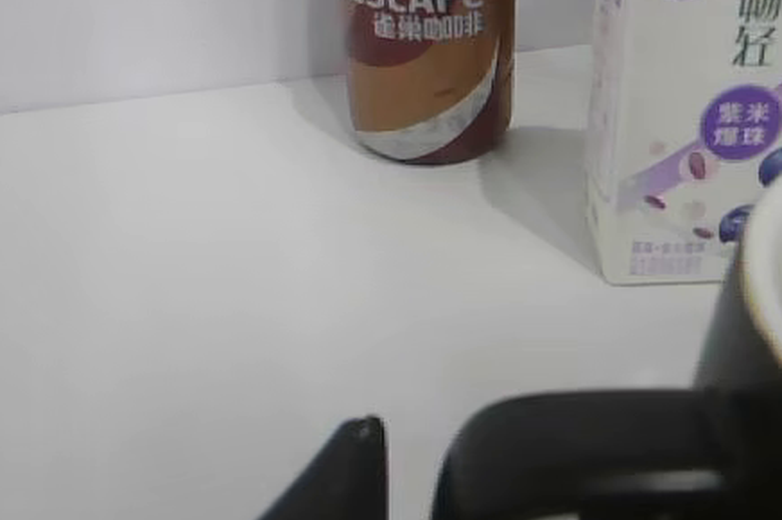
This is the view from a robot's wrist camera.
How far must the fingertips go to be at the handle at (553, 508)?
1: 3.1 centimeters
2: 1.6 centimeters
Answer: 1
